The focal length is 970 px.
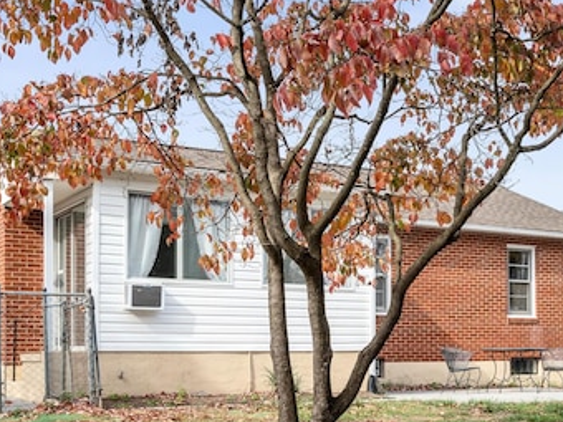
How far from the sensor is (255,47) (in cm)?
646

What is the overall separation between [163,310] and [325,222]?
8738 mm

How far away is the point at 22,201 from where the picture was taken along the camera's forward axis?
8119 mm

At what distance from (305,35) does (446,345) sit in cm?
1384

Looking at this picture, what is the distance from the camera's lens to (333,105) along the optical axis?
5.16 m

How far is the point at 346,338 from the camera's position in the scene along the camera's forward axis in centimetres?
1595

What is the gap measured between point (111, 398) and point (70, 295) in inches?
69.7

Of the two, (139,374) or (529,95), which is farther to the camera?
(139,374)

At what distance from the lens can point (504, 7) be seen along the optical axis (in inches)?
256

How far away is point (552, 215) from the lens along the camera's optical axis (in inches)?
814

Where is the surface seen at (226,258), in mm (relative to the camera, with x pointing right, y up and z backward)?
(-437, -383, -7811)

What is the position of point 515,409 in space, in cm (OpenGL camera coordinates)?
(308, -262, -1254)

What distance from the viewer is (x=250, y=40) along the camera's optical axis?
22.5 ft

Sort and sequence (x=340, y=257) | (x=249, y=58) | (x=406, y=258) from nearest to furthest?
1. (x=249, y=58)
2. (x=340, y=257)
3. (x=406, y=258)

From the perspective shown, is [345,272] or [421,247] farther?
[421,247]

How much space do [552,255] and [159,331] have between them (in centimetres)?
903

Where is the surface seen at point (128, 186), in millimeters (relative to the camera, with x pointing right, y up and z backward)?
(-2165, 350, -14123)

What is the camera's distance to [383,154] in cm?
759

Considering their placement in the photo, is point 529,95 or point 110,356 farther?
point 110,356

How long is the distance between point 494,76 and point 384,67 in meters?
1.80

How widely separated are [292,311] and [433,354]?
370 cm

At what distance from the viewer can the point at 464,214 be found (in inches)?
233

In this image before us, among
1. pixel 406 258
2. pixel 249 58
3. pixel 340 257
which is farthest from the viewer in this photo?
pixel 406 258
